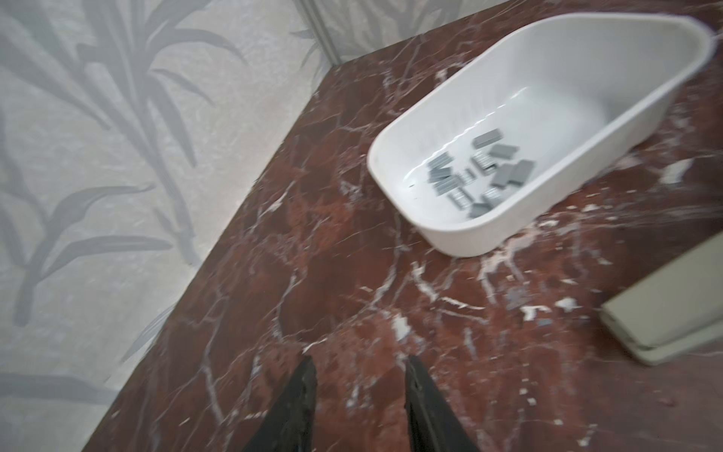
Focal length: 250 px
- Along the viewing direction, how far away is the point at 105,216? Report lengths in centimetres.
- 36.3 cm.
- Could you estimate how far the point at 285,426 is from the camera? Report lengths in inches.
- 2.4 in.
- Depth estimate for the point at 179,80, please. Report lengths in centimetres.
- 43.4 cm.
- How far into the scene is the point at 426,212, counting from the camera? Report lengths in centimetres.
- 27.6 cm.
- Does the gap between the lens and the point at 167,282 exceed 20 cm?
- Yes.
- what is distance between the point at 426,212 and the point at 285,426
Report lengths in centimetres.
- 23.9 cm.
